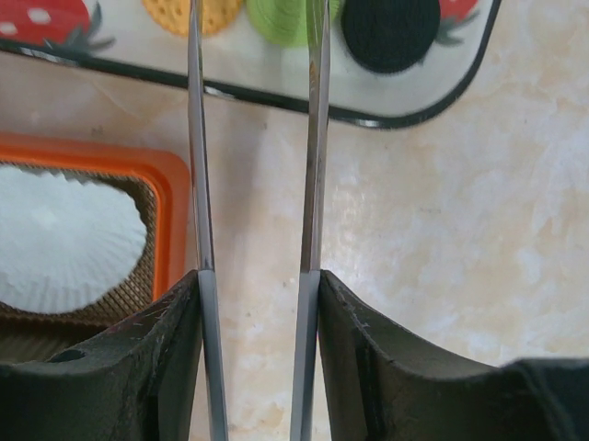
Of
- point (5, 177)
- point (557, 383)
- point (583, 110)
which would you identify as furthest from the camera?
point (583, 110)

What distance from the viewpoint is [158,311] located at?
0.319 ft

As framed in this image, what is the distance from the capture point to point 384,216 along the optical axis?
0.751 ft

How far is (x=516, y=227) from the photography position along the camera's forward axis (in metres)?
0.239

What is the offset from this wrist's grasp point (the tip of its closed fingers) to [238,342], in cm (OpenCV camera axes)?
(-2.2, 5.3, 9.3)

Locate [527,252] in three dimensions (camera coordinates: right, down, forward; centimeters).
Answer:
(13.9, 1.9, 24.4)

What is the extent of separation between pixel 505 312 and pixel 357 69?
175 millimetres

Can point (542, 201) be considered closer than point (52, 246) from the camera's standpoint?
No

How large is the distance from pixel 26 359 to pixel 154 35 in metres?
0.175

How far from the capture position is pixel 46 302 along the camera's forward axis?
208 millimetres

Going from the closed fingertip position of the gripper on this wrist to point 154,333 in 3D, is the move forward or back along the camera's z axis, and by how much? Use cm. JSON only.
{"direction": "back", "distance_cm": 6.4}

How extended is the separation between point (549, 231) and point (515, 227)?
0.022 meters

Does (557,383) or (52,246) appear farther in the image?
(52,246)

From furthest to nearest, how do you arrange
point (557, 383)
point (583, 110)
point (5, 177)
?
point (583, 110)
point (5, 177)
point (557, 383)

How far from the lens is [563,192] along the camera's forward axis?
0.236 metres

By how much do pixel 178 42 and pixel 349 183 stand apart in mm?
113

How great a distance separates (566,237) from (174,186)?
0.227 m

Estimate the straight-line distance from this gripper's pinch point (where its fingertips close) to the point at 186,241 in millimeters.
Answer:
88

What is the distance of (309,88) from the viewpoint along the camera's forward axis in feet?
0.645

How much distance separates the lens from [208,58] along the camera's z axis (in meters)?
0.193

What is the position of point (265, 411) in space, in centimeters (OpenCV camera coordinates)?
(-1.9, 12.4, 25.7)

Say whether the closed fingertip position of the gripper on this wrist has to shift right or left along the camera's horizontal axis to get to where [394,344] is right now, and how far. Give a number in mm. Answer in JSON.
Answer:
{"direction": "right", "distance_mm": 33}

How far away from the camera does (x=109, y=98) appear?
19.8 cm

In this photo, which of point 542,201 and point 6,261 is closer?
point 6,261

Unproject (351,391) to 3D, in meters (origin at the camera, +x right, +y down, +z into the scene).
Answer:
(0.012, 0.037, 0.086)

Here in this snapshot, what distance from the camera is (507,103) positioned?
0.219 meters

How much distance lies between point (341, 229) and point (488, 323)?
0.378ft
